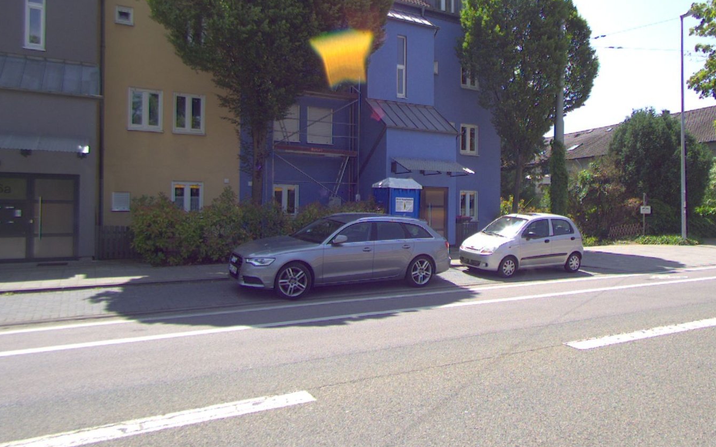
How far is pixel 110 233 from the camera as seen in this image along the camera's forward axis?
16.1m

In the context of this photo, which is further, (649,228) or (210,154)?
(649,228)

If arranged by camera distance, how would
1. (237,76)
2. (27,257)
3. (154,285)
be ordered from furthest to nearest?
(237,76), (27,257), (154,285)

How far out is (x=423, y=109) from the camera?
1936 cm

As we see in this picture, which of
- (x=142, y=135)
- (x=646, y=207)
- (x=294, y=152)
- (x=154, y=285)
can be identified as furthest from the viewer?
(x=646, y=207)

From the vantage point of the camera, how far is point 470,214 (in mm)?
22149

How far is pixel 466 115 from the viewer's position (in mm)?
21766

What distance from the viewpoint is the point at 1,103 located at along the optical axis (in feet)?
41.7

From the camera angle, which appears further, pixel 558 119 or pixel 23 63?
pixel 558 119

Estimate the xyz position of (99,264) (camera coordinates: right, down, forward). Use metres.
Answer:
(-5.97, 0.90, 12.61)

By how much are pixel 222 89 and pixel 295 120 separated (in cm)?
262

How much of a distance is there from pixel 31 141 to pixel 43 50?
302 cm

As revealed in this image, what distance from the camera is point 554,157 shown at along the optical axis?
19.2 m

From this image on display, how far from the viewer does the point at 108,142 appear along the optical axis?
1596 cm

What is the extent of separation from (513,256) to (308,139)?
8.85 m

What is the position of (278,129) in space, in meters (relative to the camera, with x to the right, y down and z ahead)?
(-2.73, -3.14, 18.14)

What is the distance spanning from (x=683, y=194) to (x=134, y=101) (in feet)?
82.1

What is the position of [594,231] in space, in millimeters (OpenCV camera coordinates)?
(13019, 429, 28023)

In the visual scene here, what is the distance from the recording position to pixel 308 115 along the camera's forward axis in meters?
18.7

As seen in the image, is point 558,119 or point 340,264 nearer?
point 340,264

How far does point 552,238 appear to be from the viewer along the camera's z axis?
13444mm

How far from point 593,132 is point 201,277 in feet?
170

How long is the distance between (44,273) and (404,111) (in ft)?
39.0
